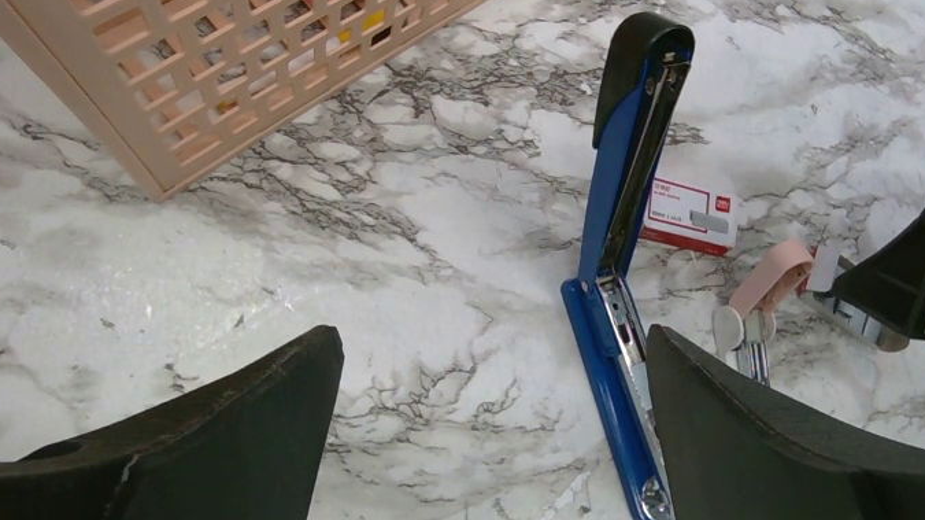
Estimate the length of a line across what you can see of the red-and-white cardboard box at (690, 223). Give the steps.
Real size ~ 3.8 cm
Endpoints: (685, 247), (698, 188)
Size in pixels = sqrt((698 - 685)**2 + (247 - 188)**2) = 60 px
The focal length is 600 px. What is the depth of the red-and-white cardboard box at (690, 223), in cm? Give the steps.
Depth = focal length * real size / size in pixels = 600 * 3.8 / 60 = 38.0 cm
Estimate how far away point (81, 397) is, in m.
0.261
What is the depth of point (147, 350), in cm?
27.3
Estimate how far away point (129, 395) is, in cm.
26.7
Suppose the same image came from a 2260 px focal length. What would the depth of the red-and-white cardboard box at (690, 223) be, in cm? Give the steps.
Depth = focal length * real size / size in pixels = 2260 * 3.8 / 60 = 143.1 cm
